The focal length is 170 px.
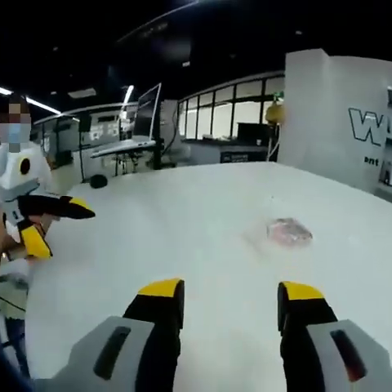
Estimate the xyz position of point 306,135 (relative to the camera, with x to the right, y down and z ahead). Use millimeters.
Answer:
(1627, -957, 2091)

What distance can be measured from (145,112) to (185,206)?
550 millimetres

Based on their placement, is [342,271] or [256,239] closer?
[342,271]

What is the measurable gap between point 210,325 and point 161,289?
10.2 cm

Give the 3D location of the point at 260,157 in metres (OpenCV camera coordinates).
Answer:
(1.049, -0.637, 2.635)

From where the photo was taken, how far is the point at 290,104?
2152 millimetres

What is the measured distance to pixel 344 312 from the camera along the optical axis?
4.46 inches

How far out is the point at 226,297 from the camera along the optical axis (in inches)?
7.01

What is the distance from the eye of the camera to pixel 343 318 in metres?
0.105

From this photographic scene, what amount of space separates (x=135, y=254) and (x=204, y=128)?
17.947 ft

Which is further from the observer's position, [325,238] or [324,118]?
[324,118]

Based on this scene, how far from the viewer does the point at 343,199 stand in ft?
1.495

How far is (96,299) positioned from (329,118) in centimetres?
286.8

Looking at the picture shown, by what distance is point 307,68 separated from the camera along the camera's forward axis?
5.590 feet

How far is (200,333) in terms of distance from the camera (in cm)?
13.4

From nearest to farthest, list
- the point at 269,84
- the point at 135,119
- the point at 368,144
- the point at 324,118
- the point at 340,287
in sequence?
1. the point at 340,287
2. the point at 135,119
3. the point at 368,144
4. the point at 324,118
5. the point at 269,84

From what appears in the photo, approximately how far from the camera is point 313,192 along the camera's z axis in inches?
20.59
